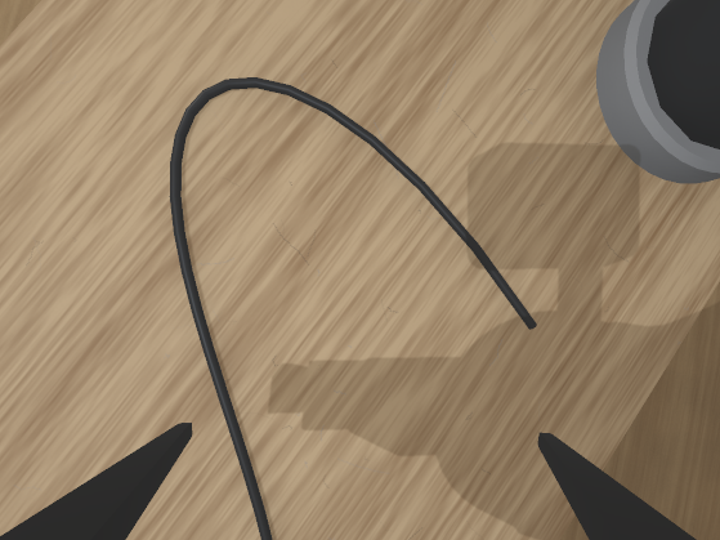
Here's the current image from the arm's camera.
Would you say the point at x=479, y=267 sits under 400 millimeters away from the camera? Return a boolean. True
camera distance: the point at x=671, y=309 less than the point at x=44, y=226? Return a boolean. False
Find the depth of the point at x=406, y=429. 168 millimeters.
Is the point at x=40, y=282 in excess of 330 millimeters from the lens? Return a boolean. False
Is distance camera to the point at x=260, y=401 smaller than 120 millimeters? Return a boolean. False
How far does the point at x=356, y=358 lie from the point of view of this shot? 167 millimeters.
